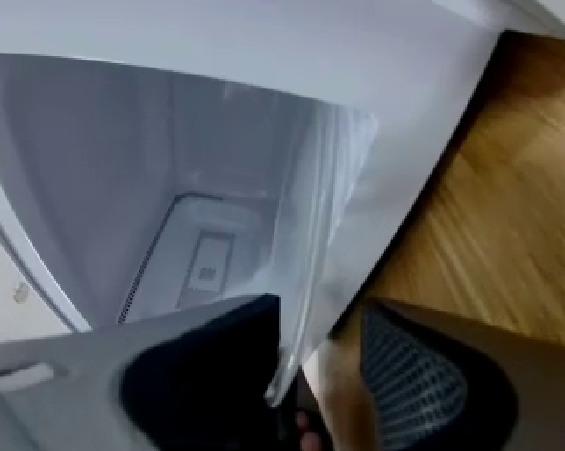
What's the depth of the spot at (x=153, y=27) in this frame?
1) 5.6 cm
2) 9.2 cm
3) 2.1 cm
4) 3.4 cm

1

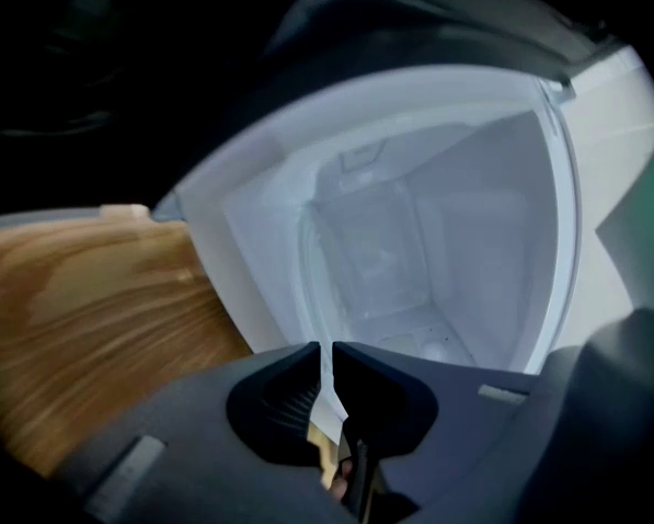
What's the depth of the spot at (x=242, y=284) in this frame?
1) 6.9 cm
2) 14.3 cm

1

